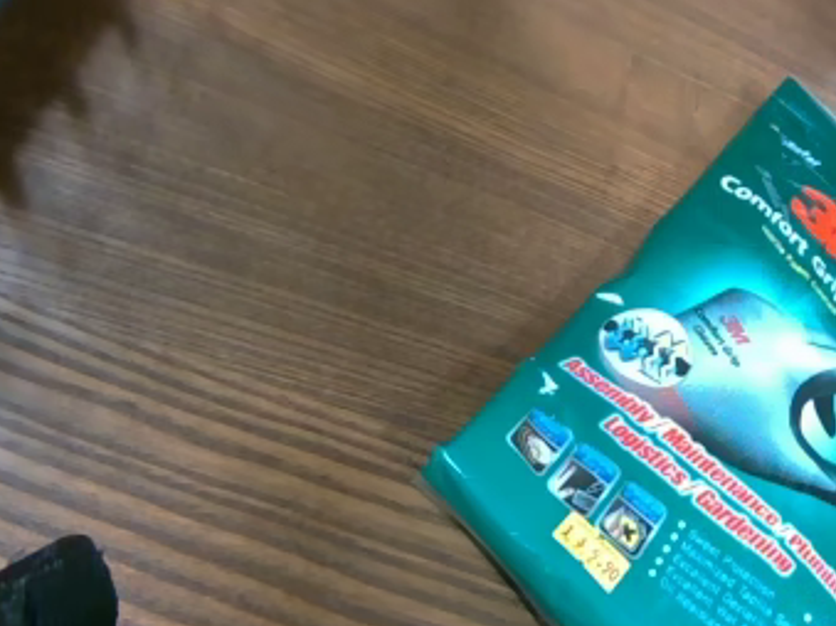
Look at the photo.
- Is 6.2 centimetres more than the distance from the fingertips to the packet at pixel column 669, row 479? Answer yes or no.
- No
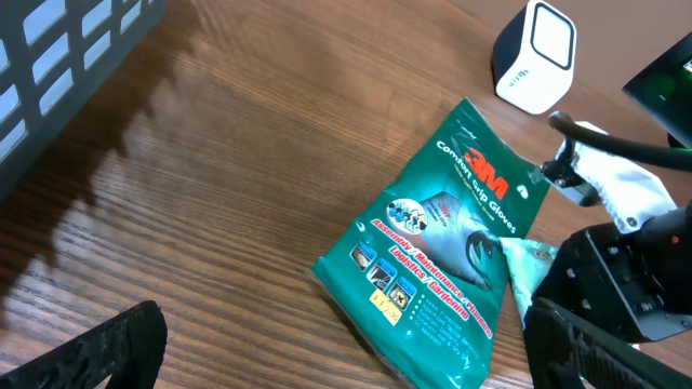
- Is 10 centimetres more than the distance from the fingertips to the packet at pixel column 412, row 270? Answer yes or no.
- No
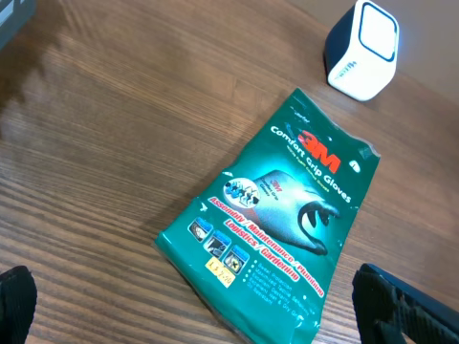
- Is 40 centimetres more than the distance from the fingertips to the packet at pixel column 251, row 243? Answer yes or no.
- Yes
